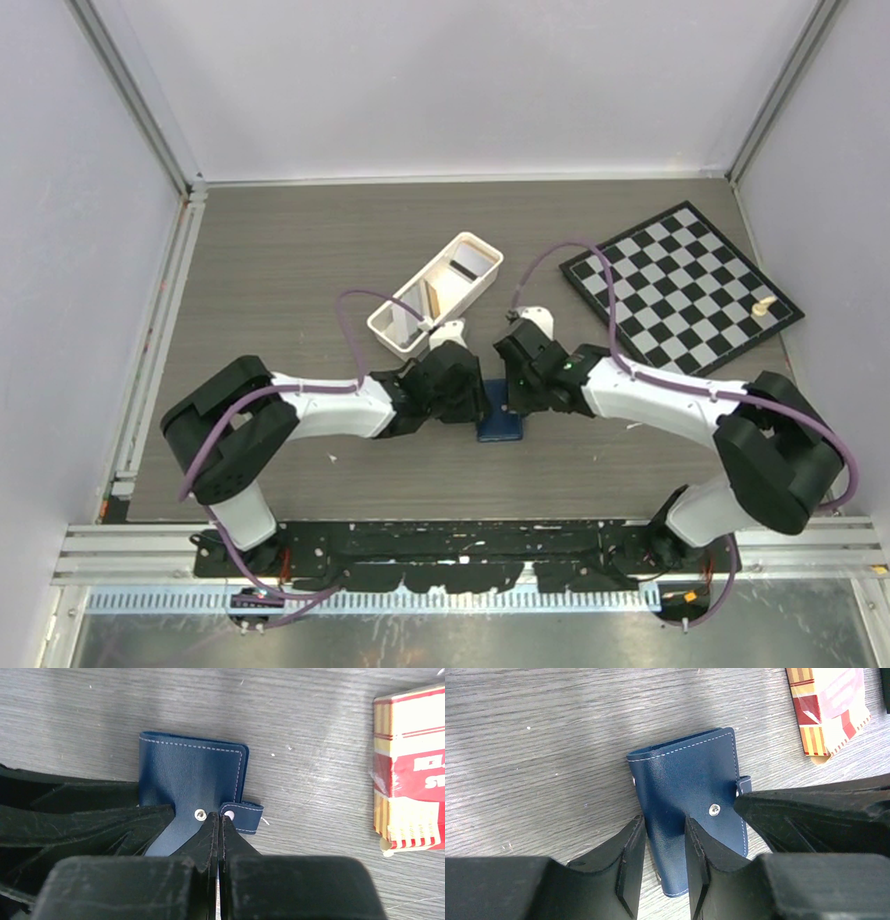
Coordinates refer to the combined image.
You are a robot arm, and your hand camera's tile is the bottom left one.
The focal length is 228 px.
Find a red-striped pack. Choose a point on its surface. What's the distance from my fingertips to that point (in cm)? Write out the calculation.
Where the fingertips would meet: pixel (219, 820), depth ≈ 14.9 cm
Red-striped pack: pixel (409, 768), depth ≈ 13.0 cm
Ahead = object depth - fingertip depth = 13.0 - 14.9 = -1.9 cm
Right of the fingertips ≈ 11.0 cm
Down from the fingertips ≈ -3.2 cm
Straight-line distance = √(ahead² + right² + down²) = √((-1.9)² + 11.0² + (-3.2)²) = 11.6 cm
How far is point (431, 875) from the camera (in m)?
0.173
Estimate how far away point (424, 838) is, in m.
0.139
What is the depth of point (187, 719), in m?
0.158
